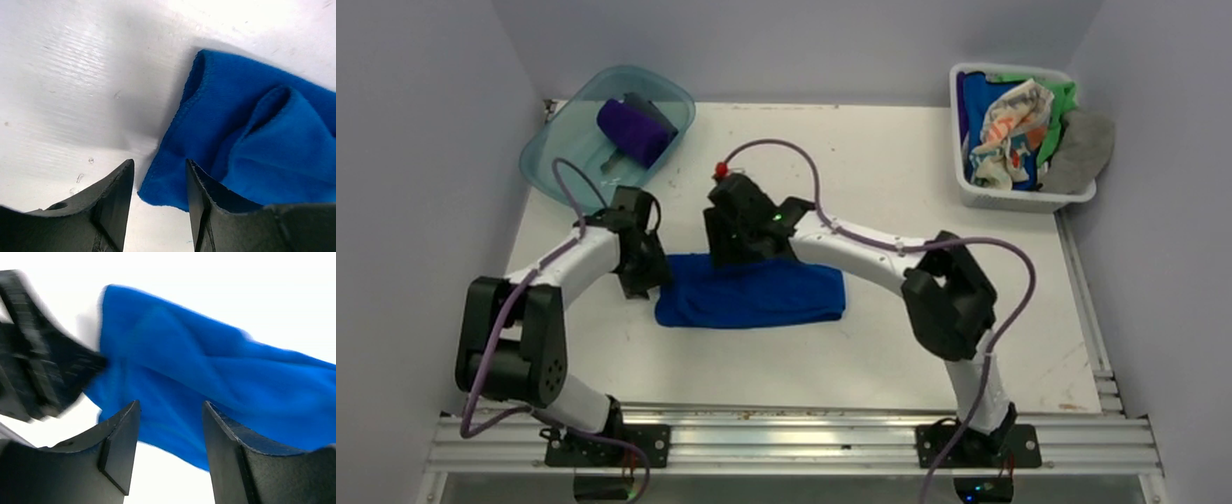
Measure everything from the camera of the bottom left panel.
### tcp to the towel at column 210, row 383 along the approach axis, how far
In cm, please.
4.0 cm

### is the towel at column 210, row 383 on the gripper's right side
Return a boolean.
true

